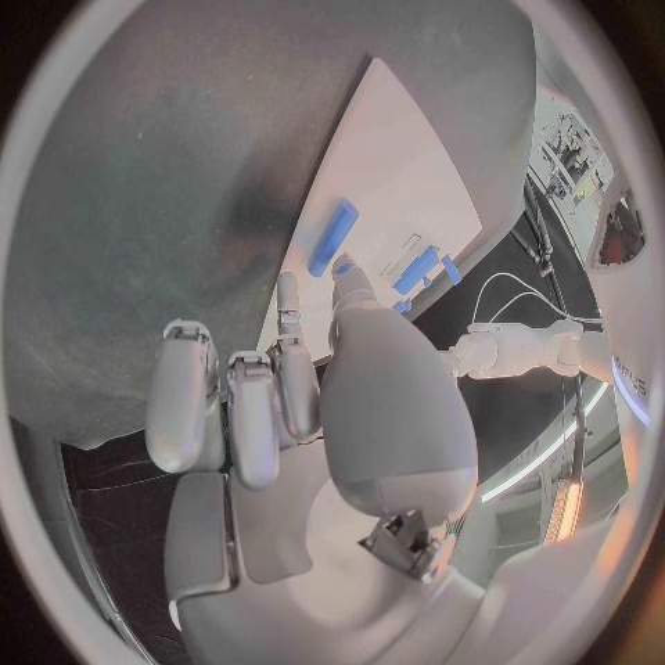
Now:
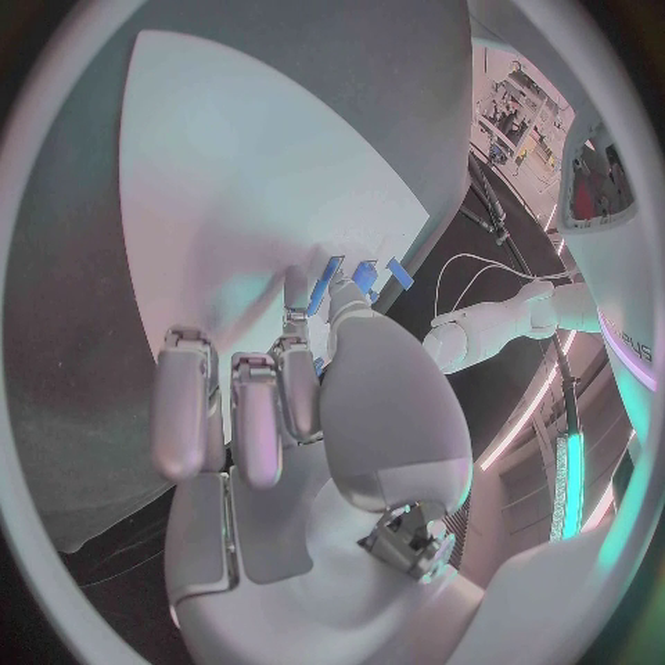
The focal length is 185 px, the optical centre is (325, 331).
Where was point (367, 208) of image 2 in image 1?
[441, 206]
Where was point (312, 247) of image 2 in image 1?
[403, 222]
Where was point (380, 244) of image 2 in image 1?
[442, 238]
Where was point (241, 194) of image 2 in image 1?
[384, 172]
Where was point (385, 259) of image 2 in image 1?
[442, 253]
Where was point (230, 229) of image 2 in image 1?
[371, 190]
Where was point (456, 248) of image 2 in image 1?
[502, 267]
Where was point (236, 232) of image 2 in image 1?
[372, 193]
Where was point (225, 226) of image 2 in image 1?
[369, 187]
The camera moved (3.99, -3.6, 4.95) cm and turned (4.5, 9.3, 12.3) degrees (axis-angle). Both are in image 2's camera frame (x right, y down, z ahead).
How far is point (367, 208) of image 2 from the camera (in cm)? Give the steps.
In image 1: (441, 206)
Lens distortion: too large to triangulate
Estimated depth: about 14.2 cm
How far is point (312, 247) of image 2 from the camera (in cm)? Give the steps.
In image 1: (403, 222)
Lens distortion: too large to triangulate
Estimated depth: about 12.6 cm
